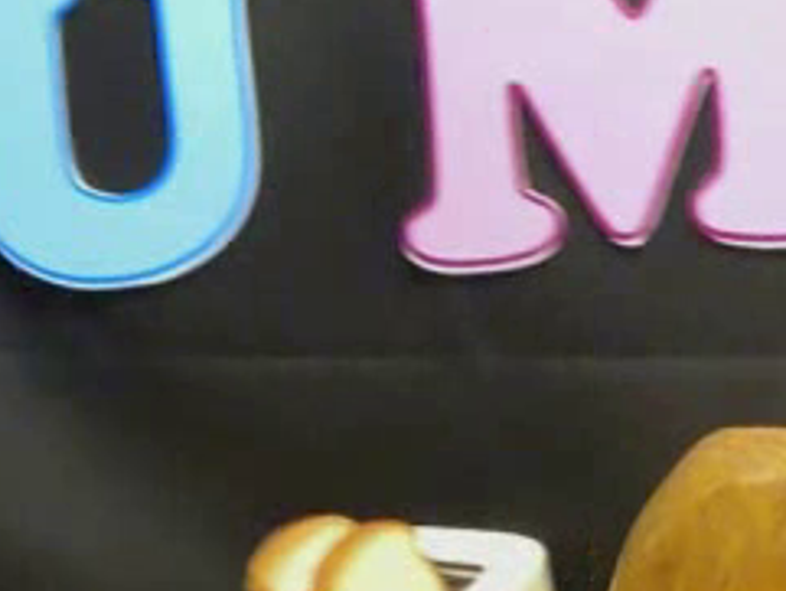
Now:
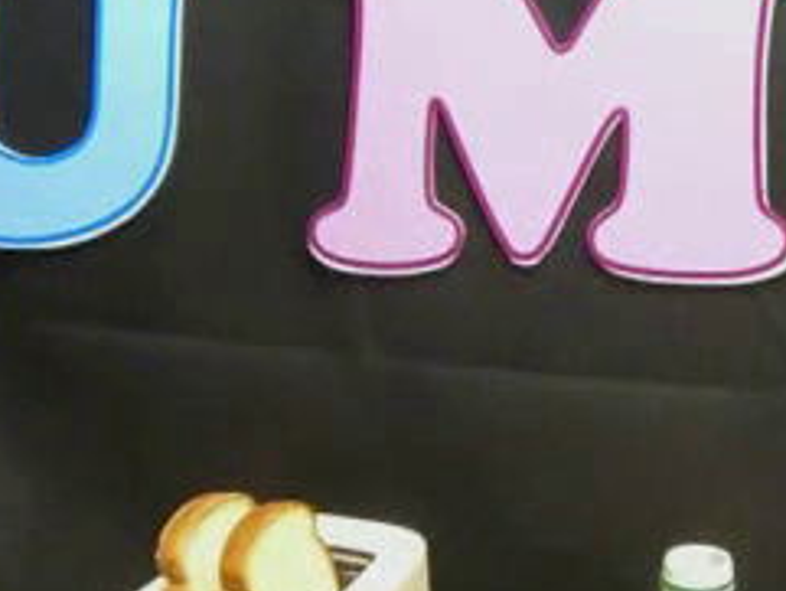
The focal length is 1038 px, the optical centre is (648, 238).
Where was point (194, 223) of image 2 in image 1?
[288, 241]
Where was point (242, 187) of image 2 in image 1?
[332, 198]
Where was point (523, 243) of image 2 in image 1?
[625, 222]
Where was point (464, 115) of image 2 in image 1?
[545, 97]
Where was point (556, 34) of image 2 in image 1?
[628, 0]
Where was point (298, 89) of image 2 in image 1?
[374, 92]
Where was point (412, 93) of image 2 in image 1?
[488, 80]
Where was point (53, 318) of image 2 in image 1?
[163, 353]
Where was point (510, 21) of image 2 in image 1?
out of view
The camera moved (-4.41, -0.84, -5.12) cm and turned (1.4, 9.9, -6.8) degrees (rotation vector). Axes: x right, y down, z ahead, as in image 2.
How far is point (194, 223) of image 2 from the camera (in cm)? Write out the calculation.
In image 1: (288, 241)
Lens distortion: too large to triangulate
Depth ≈ 71.6 cm
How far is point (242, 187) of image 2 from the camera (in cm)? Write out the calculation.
In image 1: (332, 198)
Lens distortion: too large to triangulate
Depth ≈ 72.0 cm
